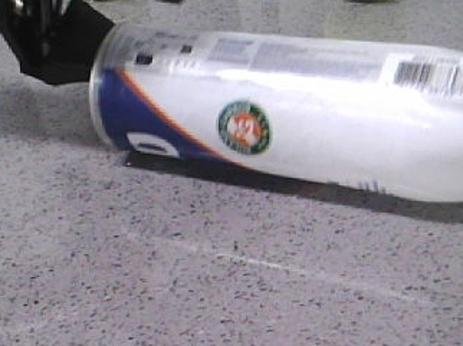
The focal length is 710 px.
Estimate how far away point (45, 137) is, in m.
0.46
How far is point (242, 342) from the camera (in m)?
0.31
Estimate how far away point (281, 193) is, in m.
0.39
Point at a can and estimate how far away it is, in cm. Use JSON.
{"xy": [394, 118], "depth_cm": 32.3}
